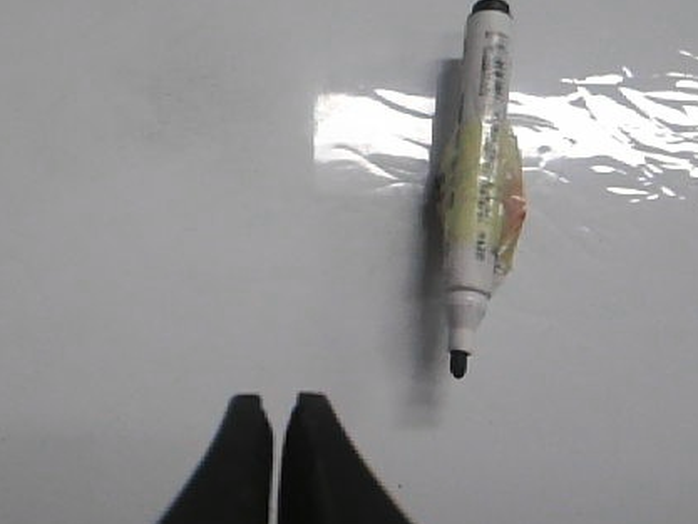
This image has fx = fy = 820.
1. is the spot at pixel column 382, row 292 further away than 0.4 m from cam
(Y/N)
N
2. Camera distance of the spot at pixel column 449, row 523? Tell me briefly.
About 0.253 m.
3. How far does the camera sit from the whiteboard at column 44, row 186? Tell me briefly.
I'd say 0.265 m.
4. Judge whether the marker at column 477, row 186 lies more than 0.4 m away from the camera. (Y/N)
N
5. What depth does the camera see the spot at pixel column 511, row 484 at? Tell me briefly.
Estimated at 0.259 m.
